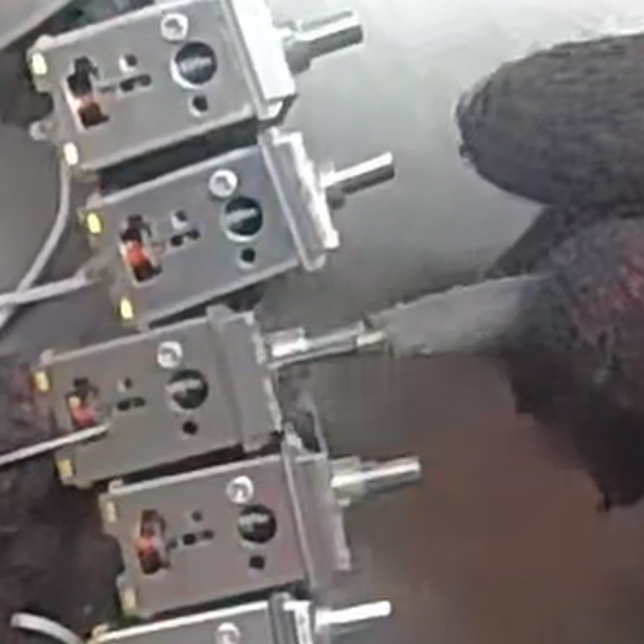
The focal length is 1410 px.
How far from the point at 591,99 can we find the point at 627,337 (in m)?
0.036

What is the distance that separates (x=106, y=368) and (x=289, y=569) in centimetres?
4.5

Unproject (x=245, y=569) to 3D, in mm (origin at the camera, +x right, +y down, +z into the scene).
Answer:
(-13, 41, 234)

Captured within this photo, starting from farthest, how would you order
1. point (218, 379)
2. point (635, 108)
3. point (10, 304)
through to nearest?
1. point (10, 304)
2. point (218, 379)
3. point (635, 108)

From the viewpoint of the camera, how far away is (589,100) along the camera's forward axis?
21.0cm

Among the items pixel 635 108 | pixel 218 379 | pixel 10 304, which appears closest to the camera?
pixel 635 108

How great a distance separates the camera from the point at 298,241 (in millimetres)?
231

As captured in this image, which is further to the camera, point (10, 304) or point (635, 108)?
point (10, 304)

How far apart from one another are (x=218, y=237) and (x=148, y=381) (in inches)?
1.03

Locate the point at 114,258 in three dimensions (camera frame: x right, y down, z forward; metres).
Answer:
(-0.034, -0.010, 0.229)

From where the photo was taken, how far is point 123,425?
232mm

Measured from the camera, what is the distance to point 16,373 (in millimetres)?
228

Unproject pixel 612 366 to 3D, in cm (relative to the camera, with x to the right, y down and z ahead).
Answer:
(4.3, 0.7, 20.8)

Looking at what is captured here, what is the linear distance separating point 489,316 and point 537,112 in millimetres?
33

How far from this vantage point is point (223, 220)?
230mm

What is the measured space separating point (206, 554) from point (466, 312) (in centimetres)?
5.9

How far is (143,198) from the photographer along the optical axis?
0.228 meters

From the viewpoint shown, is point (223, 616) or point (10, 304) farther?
point (10, 304)

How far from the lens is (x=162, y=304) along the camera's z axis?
0.759 ft

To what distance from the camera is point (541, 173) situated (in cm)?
21.5

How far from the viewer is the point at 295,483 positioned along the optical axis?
0.233 m

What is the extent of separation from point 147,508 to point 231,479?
15mm

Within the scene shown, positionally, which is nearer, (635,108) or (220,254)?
(635,108)
